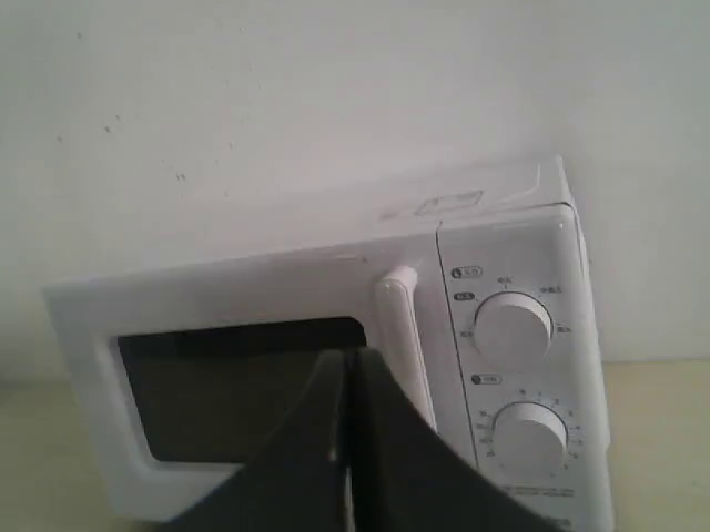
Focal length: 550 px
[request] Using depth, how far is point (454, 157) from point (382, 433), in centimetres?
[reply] 57.1 cm
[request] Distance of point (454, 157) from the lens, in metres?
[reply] 0.627 m
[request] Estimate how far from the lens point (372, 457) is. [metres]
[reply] 0.077 m
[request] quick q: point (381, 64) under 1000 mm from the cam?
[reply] yep
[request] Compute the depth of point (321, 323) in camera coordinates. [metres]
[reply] 0.395 m
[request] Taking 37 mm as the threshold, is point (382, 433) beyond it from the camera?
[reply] yep
